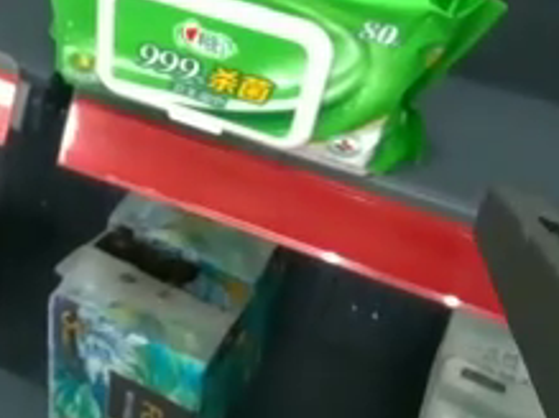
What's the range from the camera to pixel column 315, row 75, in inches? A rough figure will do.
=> roughly 15 inches
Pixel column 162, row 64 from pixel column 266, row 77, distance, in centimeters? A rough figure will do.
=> roughly 5 centimeters
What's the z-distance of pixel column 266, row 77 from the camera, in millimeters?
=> roughly 396 millimeters
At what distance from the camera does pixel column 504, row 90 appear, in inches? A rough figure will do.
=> roughly 21 inches
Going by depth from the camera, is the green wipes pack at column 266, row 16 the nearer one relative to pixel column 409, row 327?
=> yes
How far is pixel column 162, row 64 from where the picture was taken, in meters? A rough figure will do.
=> roughly 0.41 meters
